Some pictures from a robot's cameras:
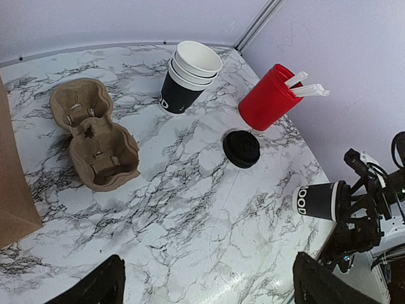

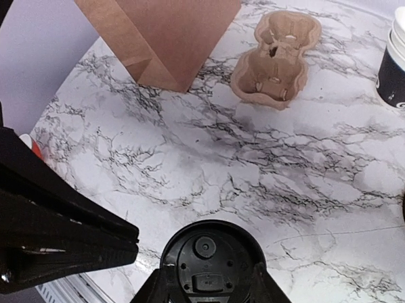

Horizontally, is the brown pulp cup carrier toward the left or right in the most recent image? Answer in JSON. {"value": "right"}
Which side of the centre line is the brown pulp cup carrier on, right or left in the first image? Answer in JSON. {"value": "left"}
